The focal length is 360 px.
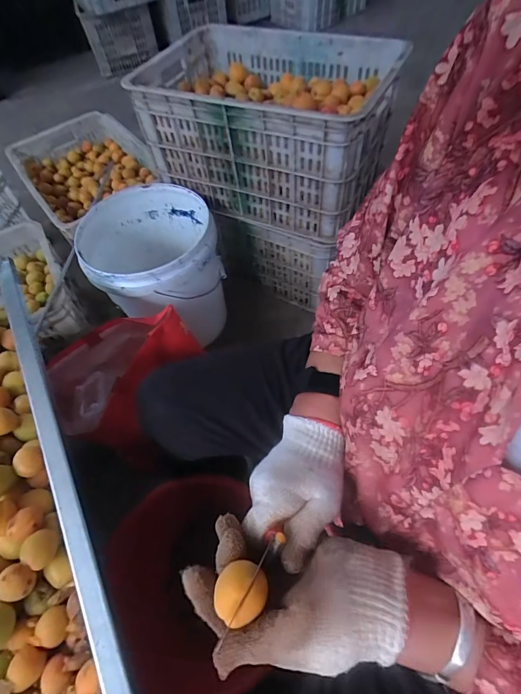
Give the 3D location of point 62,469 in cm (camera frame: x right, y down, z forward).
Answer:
(-23.9, 14.7, 43.7)

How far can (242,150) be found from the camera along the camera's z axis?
75.6cm

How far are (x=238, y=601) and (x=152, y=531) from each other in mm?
436

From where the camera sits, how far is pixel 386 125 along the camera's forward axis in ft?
2.695

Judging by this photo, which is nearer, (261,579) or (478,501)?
(478,501)

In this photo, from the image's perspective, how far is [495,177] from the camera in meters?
0.189

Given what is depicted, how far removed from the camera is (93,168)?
3.924 ft

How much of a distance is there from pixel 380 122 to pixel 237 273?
533 millimetres

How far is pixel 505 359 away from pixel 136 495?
1.051 meters

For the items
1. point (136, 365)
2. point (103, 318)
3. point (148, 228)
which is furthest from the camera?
point (103, 318)

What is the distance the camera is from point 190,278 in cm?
78.1

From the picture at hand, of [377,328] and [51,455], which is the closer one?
[377,328]

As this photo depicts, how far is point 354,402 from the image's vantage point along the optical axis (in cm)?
29.1

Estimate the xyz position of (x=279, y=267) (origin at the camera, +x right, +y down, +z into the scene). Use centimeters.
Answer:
(5.1, -21.8, 99.3)

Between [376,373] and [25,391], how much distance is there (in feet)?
1.619

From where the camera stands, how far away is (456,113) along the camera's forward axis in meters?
0.199

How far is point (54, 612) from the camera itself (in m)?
0.386

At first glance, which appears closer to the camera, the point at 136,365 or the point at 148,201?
the point at 136,365

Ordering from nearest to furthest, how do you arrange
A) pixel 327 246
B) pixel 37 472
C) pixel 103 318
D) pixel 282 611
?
pixel 282 611 → pixel 37 472 → pixel 327 246 → pixel 103 318

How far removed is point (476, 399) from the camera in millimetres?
212

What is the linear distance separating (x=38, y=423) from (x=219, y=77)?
3.060 ft

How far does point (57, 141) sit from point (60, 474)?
4.080ft

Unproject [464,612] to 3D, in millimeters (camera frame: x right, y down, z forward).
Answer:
(136, 177, 242)
